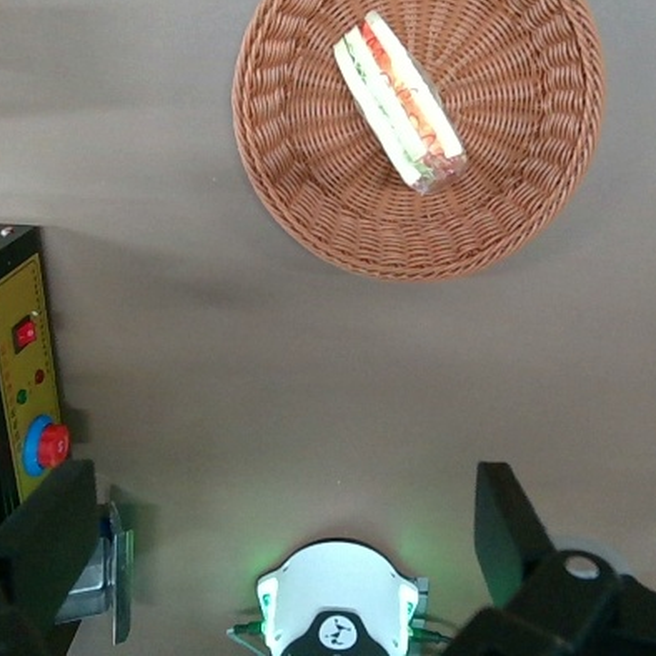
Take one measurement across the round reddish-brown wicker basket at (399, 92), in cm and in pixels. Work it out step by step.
True size ≈ 29.1 cm
Edges: (233, 92), (603, 92)
Size in the image = 603 − 233 = 370 px
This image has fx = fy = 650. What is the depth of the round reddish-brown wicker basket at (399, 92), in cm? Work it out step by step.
Depth = focal length × true size ÷ size in the image = 650 × 29.1 ÷ 370 = 51.1 cm
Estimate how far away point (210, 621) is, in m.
0.793
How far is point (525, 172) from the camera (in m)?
0.561
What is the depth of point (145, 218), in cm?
61.2
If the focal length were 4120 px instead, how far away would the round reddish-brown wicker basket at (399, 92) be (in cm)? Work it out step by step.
Depth = focal length × true size ÷ size in the image = 4120 × 29.1 ÷ 370 = 324.0 cm
